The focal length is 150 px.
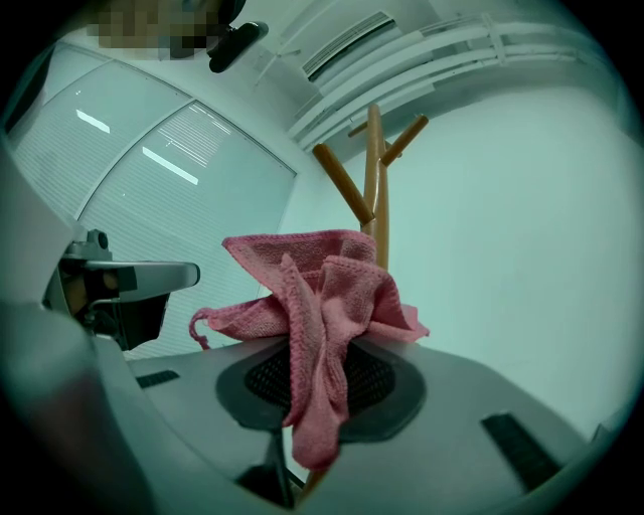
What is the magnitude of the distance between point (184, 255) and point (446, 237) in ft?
3.757

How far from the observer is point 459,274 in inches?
17.23

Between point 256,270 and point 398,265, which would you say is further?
point 398,265

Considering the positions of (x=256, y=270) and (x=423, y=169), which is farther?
(x=423, y=169)

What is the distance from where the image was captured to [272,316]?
0.274ft

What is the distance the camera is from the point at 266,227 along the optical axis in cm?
91.0

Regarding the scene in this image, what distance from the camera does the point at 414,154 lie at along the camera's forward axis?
74.2 cm

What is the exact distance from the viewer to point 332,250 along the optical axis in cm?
10.7

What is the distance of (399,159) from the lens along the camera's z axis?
808mm

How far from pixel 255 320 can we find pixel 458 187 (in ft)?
2.782

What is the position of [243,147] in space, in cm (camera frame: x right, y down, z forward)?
(-55.0, -74.3, 82.7)

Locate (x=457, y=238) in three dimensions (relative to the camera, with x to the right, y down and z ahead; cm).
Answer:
(51.4, -7.0, 47.5)

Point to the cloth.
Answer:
[322, 302]

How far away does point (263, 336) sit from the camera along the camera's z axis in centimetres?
7.9

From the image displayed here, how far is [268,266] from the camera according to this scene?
98 mm

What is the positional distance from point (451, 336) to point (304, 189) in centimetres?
129.0

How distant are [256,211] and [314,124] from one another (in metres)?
0.950

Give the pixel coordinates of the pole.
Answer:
(377, 176)

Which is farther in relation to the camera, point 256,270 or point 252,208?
point 252,208
